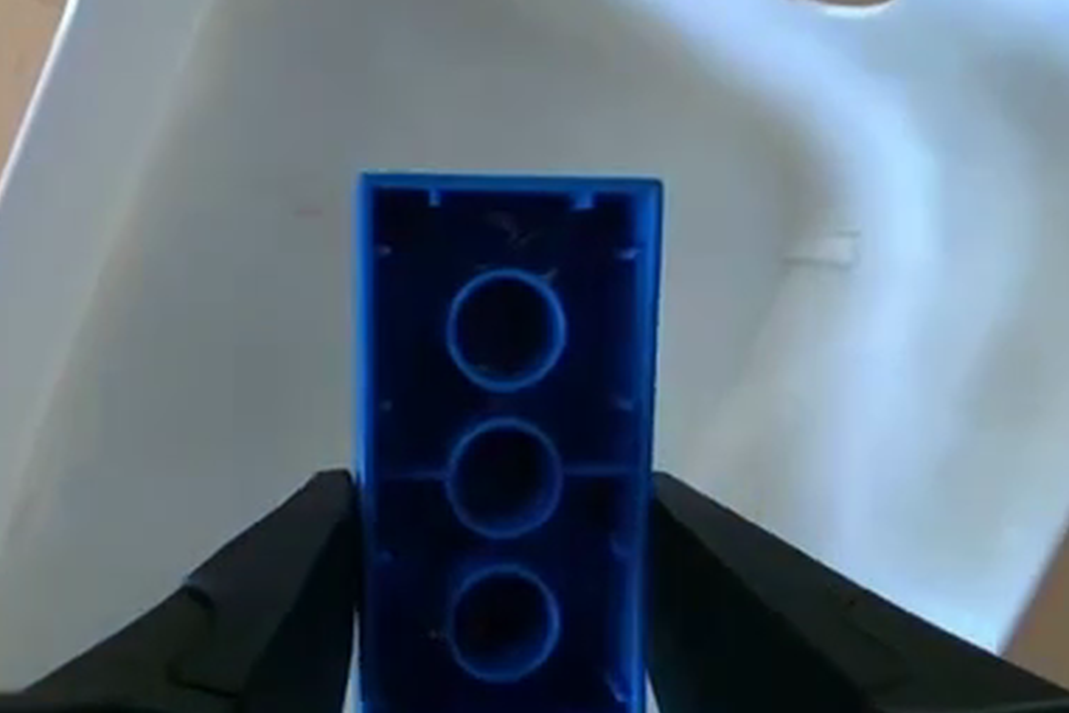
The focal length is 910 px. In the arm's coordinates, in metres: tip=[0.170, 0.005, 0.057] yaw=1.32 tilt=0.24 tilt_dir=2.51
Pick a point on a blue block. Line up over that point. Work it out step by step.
Blue block: pixel (509, 265)
Where the gripper would land: (502, 520)
Offset right in the picture ≈ -0.001 m
Offset up in the picture ≈ 0.031 m
Picture right, in the arm's axes = (cos(yaw), sin(yaw)) = (cos(1.32), sin(1.32)) = (0.248, 0.969)
Picture up, in the arm's axes = (-sin(yaw), cos(yaw)) = (-0.969, 0.248)
Move = offset right · picture right + offset up · picture up = -0.001 · (0.248, 0.969) + 0.031 · (-0.969, 0.248) = (-0.030, 0.007) m
Goal = tip + move = (0.170, 0.005) + (-0.030, 0.007) = (0.140, 0.012) m
Distance to move = √((-0.030)² + 0.007²) = 0.031 m
Lined up before the move (within 0.02 m)? 0.031 ≥ 0.02, so no
